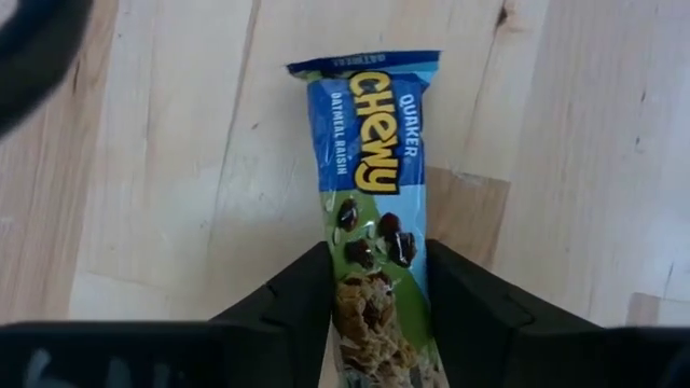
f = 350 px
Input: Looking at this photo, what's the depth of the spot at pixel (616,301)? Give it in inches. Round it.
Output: It's roughly 4 inches from the lens.
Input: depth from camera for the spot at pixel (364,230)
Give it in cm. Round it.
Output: I'd say 9 centimetres.
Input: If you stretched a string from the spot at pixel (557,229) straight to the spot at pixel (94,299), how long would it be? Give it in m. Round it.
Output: Close to 0.14 metres.
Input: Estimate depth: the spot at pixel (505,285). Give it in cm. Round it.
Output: 7 centimetres, roughly.
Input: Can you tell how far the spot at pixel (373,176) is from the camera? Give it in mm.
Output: Its depth is about 86 millimetres.
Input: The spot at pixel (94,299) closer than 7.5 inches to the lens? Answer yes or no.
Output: yes
